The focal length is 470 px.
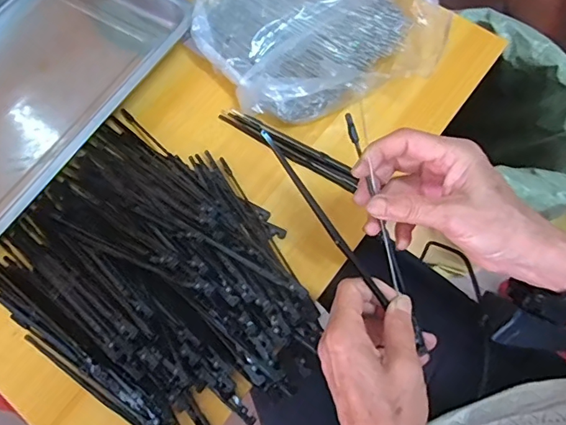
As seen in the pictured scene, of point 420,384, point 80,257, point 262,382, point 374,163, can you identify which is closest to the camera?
point 420,384

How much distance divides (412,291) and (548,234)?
17.6 cm

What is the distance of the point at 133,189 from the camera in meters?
0.424

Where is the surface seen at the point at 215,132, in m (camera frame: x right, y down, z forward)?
(-0.071, -0.082, 0.481)

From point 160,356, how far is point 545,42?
2.250 feet

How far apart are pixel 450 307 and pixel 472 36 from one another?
1.026 feet

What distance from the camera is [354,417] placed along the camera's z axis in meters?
0.291

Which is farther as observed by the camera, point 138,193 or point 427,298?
point 427,298

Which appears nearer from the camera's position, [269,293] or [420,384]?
[420,384]

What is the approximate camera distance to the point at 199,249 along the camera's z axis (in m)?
0.391

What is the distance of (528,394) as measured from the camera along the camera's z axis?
0.435 meters

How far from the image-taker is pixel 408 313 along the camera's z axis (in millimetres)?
327

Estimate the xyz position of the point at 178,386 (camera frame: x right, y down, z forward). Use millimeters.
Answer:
(-80, 130, 355)

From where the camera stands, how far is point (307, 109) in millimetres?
471

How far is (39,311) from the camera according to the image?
1.291 ft

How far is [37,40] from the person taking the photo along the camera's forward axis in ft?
1.729

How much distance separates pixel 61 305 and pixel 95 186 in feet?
0.364

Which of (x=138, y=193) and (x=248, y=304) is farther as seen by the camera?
(x=138, y=193)

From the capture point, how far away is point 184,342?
0.378 meters

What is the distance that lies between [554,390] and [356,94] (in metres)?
0.318

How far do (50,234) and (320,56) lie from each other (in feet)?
1.067

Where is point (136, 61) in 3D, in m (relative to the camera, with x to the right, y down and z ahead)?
(-0.166, -0.170, 0.516)

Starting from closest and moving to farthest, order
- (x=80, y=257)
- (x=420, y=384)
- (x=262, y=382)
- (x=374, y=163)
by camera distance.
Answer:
(x=420, y=384) → (x=374, y=163) → (x=262, y=382) → (x=80, y=257)
